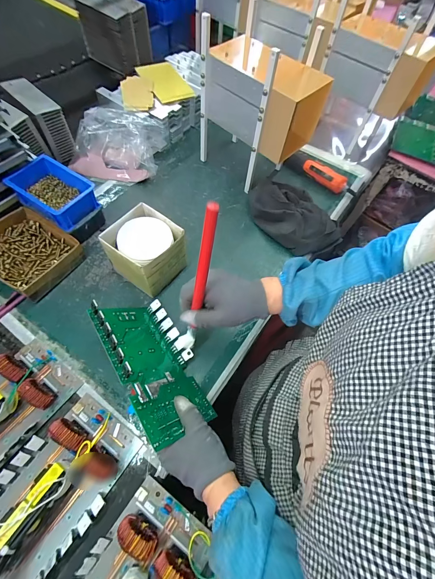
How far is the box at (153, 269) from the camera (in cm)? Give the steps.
Opposite edges: (118, 219), (176, 277)
Real size across the line of sight ~ 15.3 cm
Size in the image = sqrt((176 - 118)**2 + (277 - 219)**2) = 82 px
Focal length ~ 270 px
Distance from the camera = focal length * real size / size in the image = 270 * 15.3 / 82 = 50.4 cm
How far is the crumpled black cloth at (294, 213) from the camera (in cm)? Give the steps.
Opposite edges: (257, 185), (325, 253)
Real size across the line of sight ~ 22.1 cm
Size in the image = sqrt((325 - 257)**2 + (253 - 185)**2) = 96 px
Distance from the camera = focal length * real size / size in the image = 270 * 22.1 / 96 = 62.2 cm
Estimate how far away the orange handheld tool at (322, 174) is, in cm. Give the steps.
Opposite edges: (303, 163), (345, 188)
Real size across the line of sight ~ 12.5 cm
Size in the image = sqrt((345 - 303)**2 + (188 - 163)**2) = 49 px
Distance from the camera = focal length * real size / size in the image = 270 * 12.5 / 49 = 68.9 cm
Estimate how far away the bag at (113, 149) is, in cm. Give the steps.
Opposite edges: (78, 127), (167, 144)
Real size across the line of sight ~ 22.5 cm
Size in the image = sqrt((167 - 78)**2 + (144 - 127)**2) = 91 px
Distance from the camera = focal length * real size / size in the image = 270 * 22.5 / 91 = 66.8 cm
